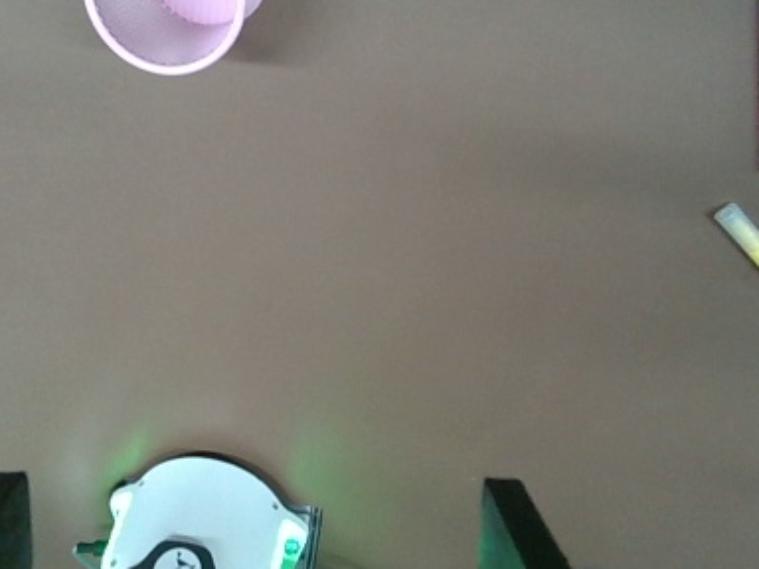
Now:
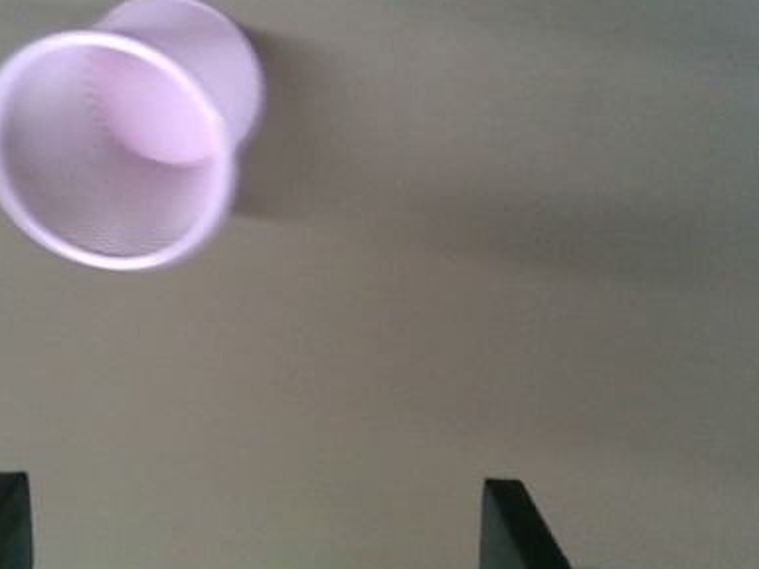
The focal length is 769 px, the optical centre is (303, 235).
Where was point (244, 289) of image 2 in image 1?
[267, 124]
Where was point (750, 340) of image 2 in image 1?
[654, 142]
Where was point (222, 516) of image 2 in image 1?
[260, 322]
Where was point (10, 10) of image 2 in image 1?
out of view
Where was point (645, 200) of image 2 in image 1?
[560, 30]
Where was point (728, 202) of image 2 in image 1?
[623, 28]
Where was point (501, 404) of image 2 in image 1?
[468, 208]
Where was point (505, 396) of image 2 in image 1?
[470, 201]
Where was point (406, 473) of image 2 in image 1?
[400, 274]
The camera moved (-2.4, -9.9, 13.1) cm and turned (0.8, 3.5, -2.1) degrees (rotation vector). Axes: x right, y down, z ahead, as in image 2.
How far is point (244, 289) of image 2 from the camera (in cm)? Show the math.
Match in image 1: (267, 124)
Lens distortion: small
With the camera's turn undone = (267, 124) rotated by (-0.8, -3.5, 2.1) degrees = (224, 132)
Shift in y = 132 - 289 = -157 px
Pixels from centre = 132 - 235 = -103 px
Depth = (focal length * move down - pixels from centre * move ahead) / shift = (769 * (-9.9) - (-103) * 13.1) / (-157) = (-7613.1 - (-1349.3)) / (-157) = -6263.8 / (-157) = 39.9 cm
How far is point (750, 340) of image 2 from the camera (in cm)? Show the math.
Match in image 1: (654, 142)
Lens distortion: small
With the camera's turn undone = (654, 142) rotated by (-0.8, -3.5, 2.1) degrees = (601, 167)
Shift in y = 167 - 340 = -173 px
Pixels from centre = 167 - 235 = -68 px
Depth = (focal length * move down - pixels from centre * move ahead) / shift = (769 * (-9.9) - (-68) * 13.1) / (-173) = (-7613.1 - (-890.8)) / (-173) = -6722.3 / (-173) = 38.9 cm
